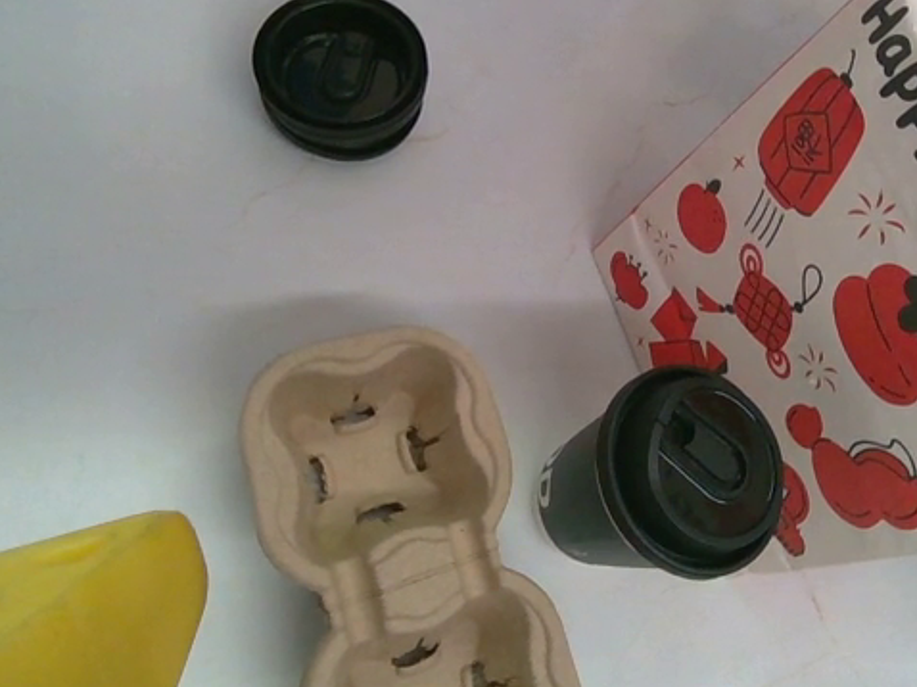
Give the fingertip-relative position of the cardboard cup carrier at (401, 557), gripper frame. -> Left 0.068 meters, down 0.164 meters, forward 0.153 meters.
Can you confirm the black lid at (689, 471) lies to the right of the end effector? -> Yes.
What's the remaining forward stroke to the black lid at (689, 471)? -> About 0.168 meters.
